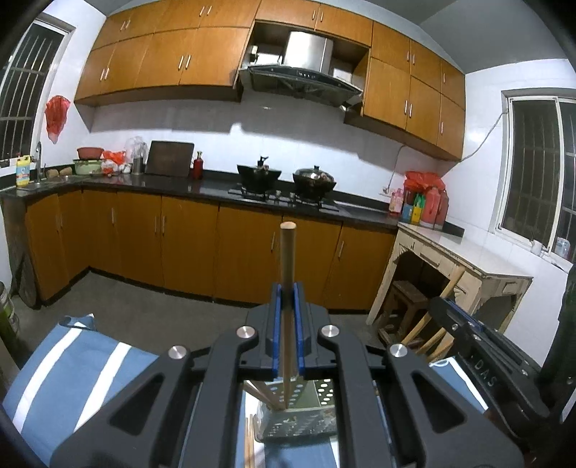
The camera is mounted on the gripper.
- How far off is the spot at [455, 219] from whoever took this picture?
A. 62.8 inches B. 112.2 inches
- A
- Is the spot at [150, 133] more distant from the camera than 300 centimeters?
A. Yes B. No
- B
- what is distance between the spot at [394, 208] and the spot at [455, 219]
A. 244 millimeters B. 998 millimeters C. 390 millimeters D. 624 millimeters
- D
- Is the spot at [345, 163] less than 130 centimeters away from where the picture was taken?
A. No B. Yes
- A
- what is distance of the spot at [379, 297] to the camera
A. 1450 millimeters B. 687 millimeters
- A
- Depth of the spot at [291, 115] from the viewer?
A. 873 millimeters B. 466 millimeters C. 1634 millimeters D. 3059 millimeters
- C
